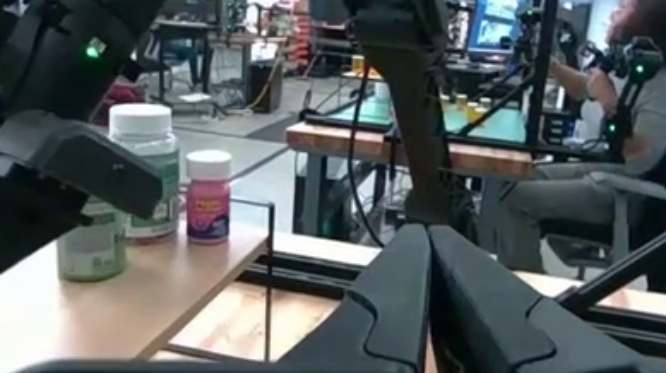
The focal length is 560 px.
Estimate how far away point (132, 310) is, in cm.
38.4
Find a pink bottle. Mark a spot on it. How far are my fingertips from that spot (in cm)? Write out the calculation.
Where the fingertips would meet: pixel (436, 253), depth ≈ 11.0 cm
Pink bottle: pixel (208, 161), depth ≈ 48.2 cm
Forward = object depth − fingertip depth = 48.2 − 11.0 = 37.2 cm
Right of the fingertips ≈ -16.4 cm
Down from the fingertips ≈ -1.5 cm
Total distance = √(forward² + right² + down²) = √(37.2² + (-16.4)² + (-1.5)²) = 40.7 cm
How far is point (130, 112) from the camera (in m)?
0.47
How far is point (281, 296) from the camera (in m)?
0.71
